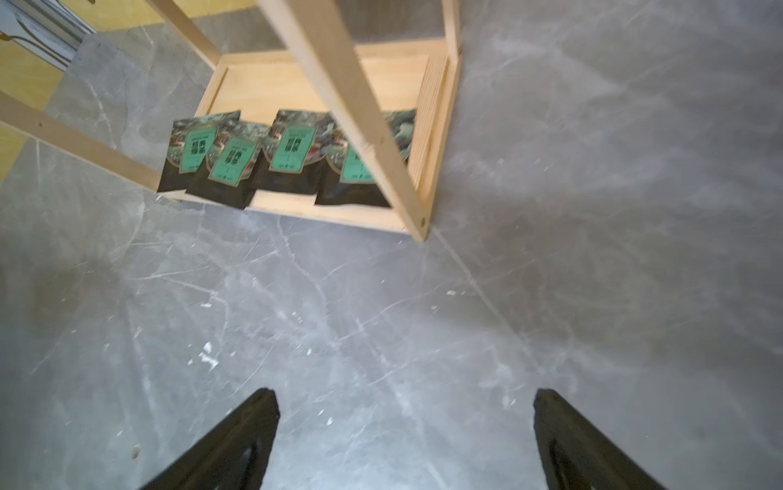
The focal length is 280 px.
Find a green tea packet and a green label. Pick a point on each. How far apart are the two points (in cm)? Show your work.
Green tea packet: at (292, 162), depth: about 26.6 cm
Green label: at (297, 136), depth: about 27.5 cm
Gap across the image: about 2.6 cm
Depth gap = 27.5 - 26.6 = 0.9 cm
Straight-line distance = sqrt(gap across the image^2 + depth gap^2) = sqrt(2.6^2 + 0.9^2) = 2.8 cm
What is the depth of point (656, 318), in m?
0.181
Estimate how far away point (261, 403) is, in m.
0.089
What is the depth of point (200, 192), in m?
0.284
